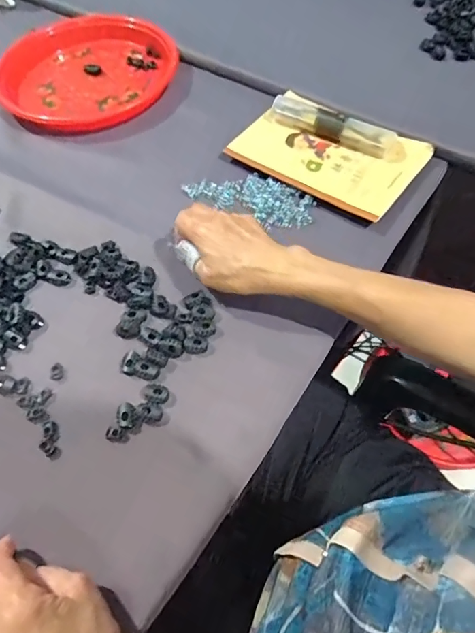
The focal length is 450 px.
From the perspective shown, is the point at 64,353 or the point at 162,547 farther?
the point at 64,353

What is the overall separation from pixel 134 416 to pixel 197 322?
4.20 inches

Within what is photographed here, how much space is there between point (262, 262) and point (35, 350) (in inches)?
9.23

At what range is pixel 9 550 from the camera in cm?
30.7

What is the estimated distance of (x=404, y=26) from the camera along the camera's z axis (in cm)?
92.8

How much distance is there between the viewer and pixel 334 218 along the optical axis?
1.644 feet

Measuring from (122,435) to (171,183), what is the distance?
324 millimetres

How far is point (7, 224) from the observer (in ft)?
1.715

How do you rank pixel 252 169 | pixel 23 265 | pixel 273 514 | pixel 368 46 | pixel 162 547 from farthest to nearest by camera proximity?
1. pixel 368 46
2. pixel 252 169
3. pixel 23 265
4. pixel 273 514
5. pixel 162 547

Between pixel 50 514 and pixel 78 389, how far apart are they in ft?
0.344

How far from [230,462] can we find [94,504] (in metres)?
0.114

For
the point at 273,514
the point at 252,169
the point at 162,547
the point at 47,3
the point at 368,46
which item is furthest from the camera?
the point at 368,46

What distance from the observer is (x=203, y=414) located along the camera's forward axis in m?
0.395

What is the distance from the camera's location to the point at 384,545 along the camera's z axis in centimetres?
31.4

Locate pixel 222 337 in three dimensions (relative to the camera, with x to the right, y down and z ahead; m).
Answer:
(-0.014, 0.021, 0.433)

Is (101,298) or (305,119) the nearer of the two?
(101,298)

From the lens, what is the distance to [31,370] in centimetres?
41.9

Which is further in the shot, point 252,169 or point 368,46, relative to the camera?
point 368,46

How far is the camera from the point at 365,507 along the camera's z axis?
0.356 metres

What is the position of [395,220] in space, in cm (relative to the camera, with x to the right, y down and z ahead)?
(17.9, -10.9, 50.8)

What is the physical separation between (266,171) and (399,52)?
0.715 metres

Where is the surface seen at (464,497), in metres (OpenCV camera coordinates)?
(0.160, 0.128, 0.318)

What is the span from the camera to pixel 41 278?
0.474 metres
